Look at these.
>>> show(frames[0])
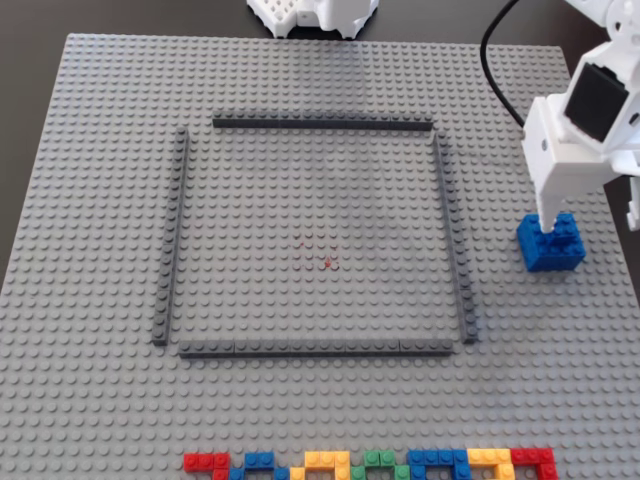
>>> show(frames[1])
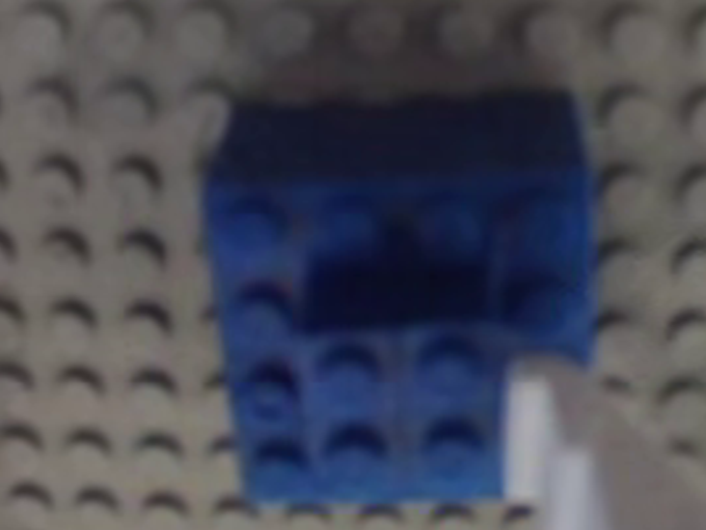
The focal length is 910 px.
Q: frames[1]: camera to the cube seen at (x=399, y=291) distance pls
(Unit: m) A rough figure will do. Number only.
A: 0.12
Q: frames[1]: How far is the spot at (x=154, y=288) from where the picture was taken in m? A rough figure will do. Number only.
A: 0.14
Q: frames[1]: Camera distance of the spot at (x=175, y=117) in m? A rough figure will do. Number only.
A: 0.13
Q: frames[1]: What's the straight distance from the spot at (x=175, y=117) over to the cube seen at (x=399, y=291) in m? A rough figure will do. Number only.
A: 0.04
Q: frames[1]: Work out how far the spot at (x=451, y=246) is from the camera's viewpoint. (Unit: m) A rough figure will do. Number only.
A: 0.12
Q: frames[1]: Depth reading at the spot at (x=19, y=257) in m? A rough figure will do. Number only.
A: 0.13
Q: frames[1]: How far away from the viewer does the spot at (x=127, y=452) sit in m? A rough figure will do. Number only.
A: 0.15
